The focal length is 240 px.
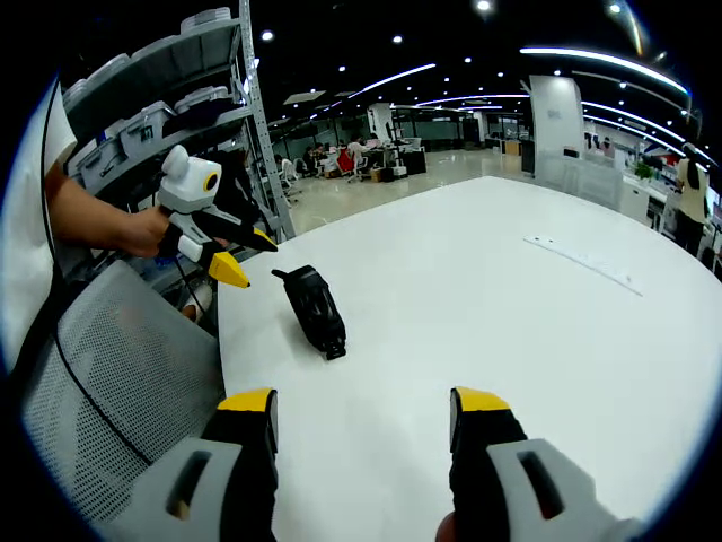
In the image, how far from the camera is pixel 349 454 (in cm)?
16.7

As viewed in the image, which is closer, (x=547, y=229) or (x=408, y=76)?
(x=547, y=229)

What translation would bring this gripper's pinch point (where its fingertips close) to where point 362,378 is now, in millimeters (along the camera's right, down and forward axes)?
(-7, 43, 111)

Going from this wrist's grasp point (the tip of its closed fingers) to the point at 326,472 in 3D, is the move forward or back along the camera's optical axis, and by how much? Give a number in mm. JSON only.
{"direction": "forward", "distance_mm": 28}

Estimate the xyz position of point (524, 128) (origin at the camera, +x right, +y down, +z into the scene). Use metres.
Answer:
(4.017, -3.831, 4.129)

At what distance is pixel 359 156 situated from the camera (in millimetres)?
4686

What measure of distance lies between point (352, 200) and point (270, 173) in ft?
9.501

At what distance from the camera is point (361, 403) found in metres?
0.212

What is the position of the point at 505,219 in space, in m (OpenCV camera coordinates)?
(0.353, -0.150, 0.512)

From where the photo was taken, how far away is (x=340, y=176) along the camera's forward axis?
5417 mm

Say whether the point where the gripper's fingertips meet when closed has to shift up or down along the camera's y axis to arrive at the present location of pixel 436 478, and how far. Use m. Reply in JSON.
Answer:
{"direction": "down", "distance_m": 0.097}

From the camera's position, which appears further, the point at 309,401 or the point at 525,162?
the point at 525,162

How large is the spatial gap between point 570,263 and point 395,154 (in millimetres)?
5024

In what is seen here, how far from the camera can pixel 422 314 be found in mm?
302

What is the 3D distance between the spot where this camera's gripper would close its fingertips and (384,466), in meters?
0.099

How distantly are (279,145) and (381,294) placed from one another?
21.498 ft

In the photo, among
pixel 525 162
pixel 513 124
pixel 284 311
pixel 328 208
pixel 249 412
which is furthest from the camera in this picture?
pixel 513 124

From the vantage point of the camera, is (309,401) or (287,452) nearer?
(287,452)

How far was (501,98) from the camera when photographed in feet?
13.876

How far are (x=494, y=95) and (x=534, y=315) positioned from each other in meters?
7.193

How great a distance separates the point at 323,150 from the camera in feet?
17.859

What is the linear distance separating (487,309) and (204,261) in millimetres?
347

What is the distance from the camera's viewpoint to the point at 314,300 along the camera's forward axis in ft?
0.847

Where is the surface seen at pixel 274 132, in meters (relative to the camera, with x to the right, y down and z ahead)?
(-2.404, -3.891, 5.139)

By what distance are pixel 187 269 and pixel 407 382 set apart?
1.071 metres

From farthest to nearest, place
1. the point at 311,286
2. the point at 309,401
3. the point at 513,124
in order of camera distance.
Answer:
1. the point at 513,124
2. the point at 311,286
3. the point at 309,401

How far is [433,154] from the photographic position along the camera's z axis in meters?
5.370
